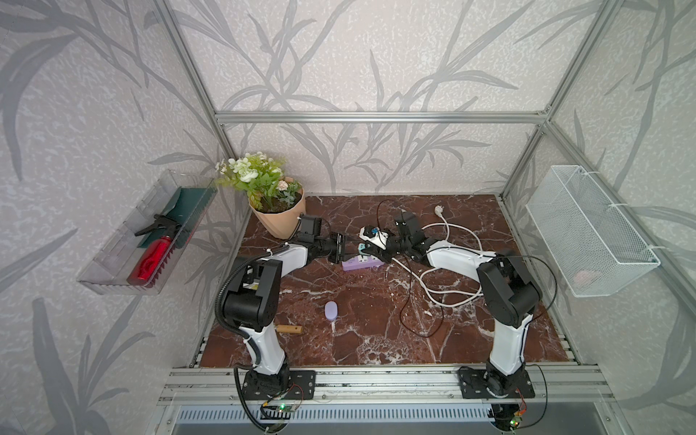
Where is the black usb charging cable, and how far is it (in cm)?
(436, 334), 84.3 cm
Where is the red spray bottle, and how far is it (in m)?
(153, 255), 0.612 m
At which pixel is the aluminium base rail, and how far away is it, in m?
(566, 385), 0.763 m
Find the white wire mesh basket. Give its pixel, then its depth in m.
(601, 256), 0.622 m
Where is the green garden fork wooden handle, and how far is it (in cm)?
(288, 328), 83.2 cm
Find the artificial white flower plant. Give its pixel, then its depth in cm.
(260, 175), 88.7 cm
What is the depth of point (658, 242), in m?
0.615
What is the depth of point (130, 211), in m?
0.645
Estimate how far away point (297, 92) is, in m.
0.912
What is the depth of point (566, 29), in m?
0.775
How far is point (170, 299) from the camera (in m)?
0.774
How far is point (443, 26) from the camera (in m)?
0.773
